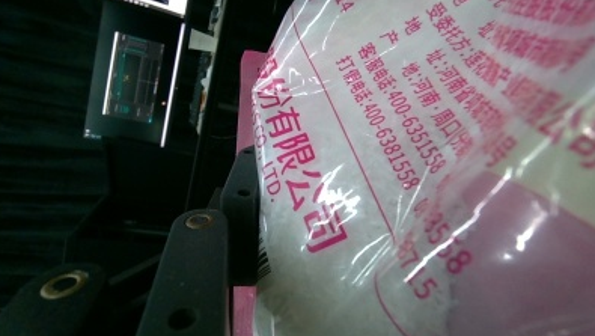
How far off is the lit monitor seen at (134, 74) from the surface at (240, 175)?
a: 80.0 cm
b: 155.4 cm
Answer: b
So how far away from us is the lit monitor seen at (134, 74) in this picture?
a: 799.7 cm
b: 450.9 cm
c: 254.2 cm
d: 143.3 cm
Answer: d
How much more distant than the surface at (567, 240) is the surface at (100, 128)?
a: 140.7 cm
b: 292.3 cm
Answer: a
Looking at this photo, what's the depth of the surface at (411, 294)?
a: 1.7 cm
b: 3.3 cm
c: 6.5 cm
d: 12.9 cm
Answer: c
Determine the distance from the surface at (567, 240) to the surface at (533, 183).
Answer: 1.1 cm.
